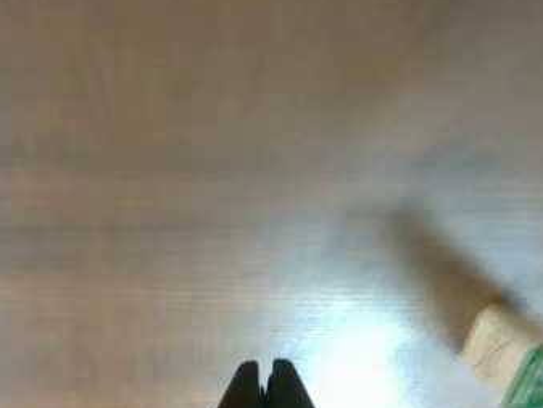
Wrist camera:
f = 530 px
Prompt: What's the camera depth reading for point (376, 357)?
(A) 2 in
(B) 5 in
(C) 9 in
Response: (C)

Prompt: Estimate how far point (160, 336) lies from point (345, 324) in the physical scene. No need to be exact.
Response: 3 in

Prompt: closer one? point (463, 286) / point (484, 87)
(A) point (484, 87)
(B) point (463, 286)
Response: (A)

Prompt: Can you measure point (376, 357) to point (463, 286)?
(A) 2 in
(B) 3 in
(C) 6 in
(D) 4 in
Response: (A)

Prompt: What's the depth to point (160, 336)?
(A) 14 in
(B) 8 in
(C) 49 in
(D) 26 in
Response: (B)

